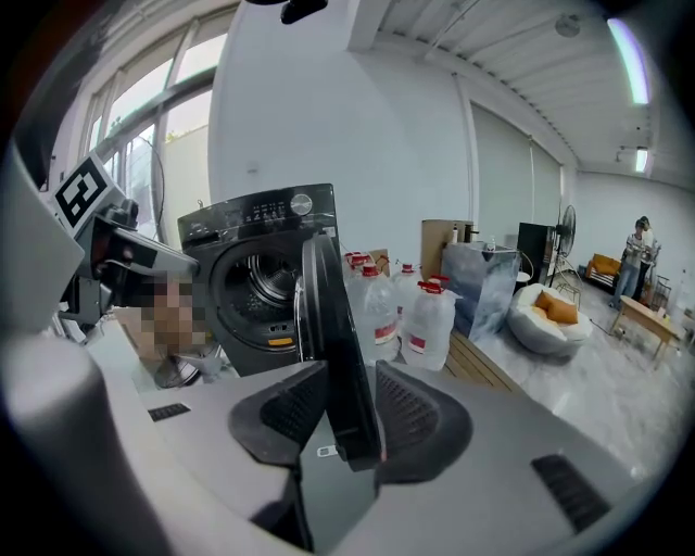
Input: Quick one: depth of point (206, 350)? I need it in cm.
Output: 96.2 centimeters
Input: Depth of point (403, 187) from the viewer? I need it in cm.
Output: 125.8 centimeters
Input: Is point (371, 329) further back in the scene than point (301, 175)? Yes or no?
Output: no
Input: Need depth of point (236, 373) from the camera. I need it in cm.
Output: 81.0 centimeters
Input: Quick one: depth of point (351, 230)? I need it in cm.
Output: 130.5 centimeters
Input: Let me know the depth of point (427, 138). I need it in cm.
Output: 113.5 centimeters
